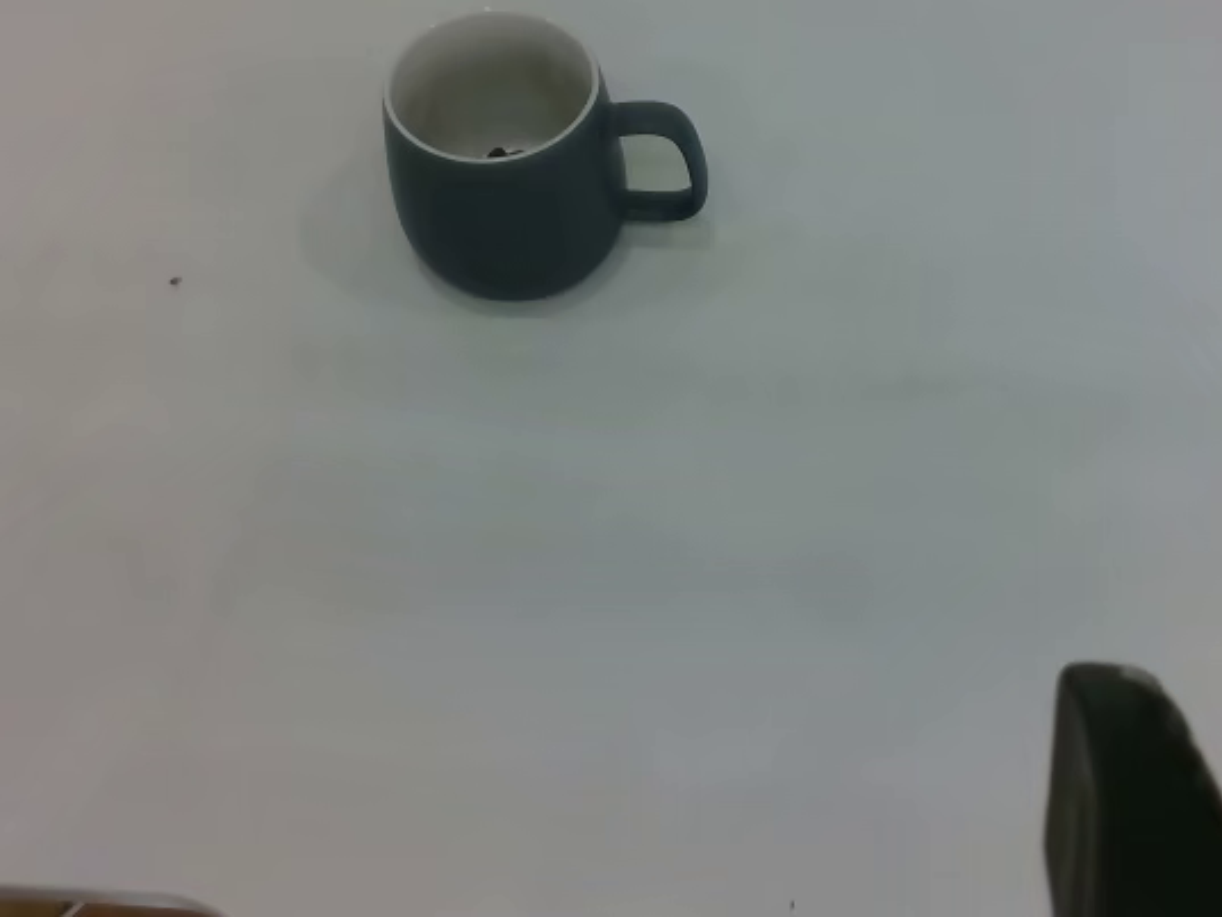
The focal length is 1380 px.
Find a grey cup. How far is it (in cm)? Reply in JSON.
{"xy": [506, 167], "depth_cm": 48.8}
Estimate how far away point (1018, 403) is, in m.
0.533
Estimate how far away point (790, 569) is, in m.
0.497
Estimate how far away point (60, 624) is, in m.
0.486
